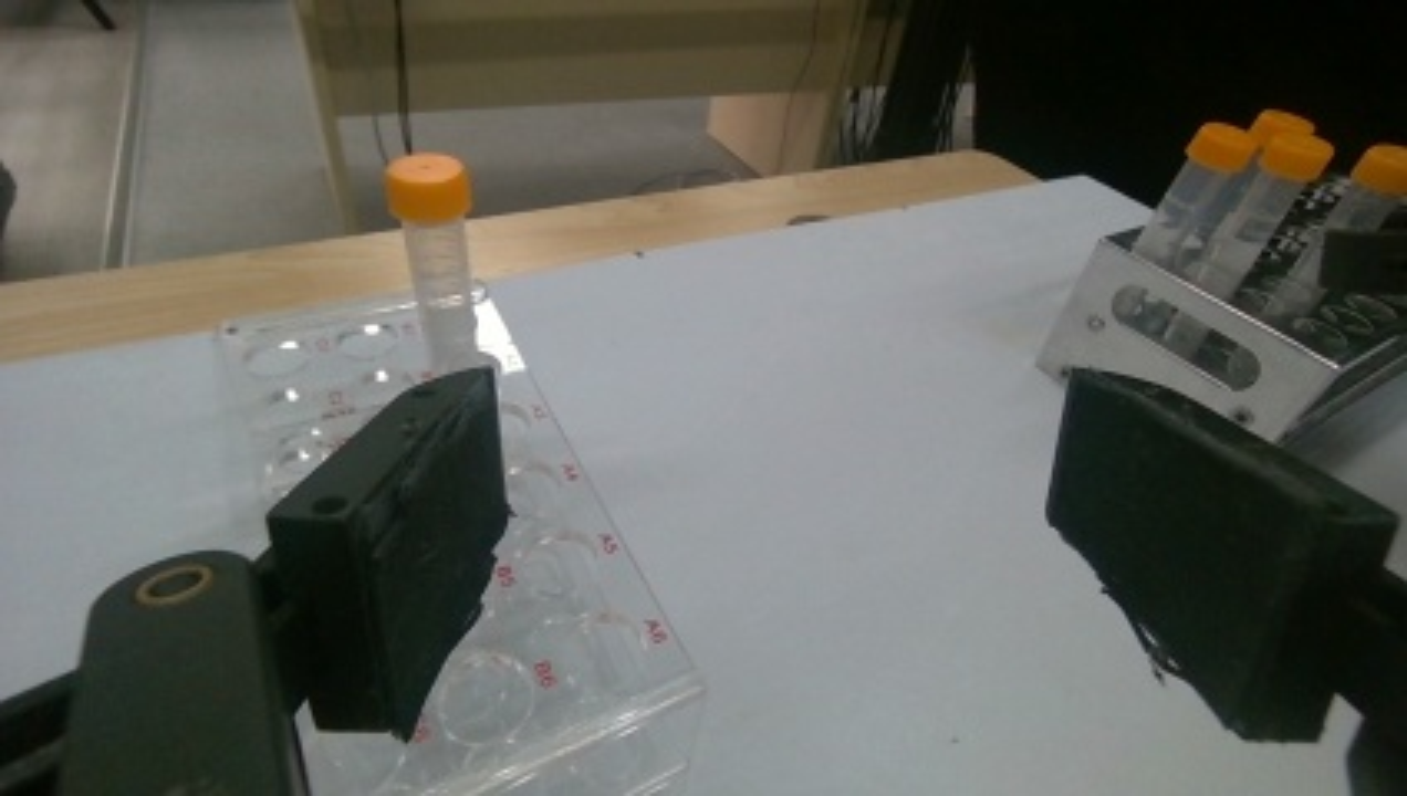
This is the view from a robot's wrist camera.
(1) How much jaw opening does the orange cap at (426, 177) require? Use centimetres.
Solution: Close to 2.1 cm.
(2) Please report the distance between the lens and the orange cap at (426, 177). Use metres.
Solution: It's roughly 0.184 m from the lens.
